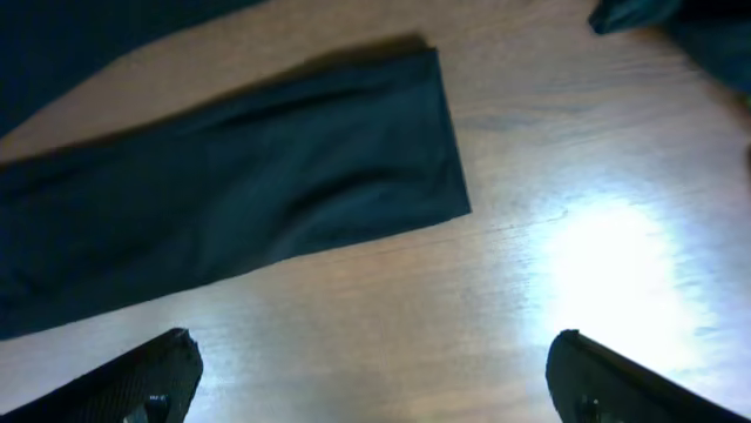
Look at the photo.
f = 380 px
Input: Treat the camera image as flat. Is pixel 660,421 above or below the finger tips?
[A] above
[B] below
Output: B
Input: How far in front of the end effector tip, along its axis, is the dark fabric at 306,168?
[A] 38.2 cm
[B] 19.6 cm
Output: B
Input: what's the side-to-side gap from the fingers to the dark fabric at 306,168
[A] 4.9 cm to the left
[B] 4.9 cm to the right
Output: A
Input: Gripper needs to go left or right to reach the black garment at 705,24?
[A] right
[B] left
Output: A
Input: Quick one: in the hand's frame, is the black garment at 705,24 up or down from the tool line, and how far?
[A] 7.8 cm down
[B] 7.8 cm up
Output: B
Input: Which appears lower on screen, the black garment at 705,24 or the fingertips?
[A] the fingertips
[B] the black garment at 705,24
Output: A
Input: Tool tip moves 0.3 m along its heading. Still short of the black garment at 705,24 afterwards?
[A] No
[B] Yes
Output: A
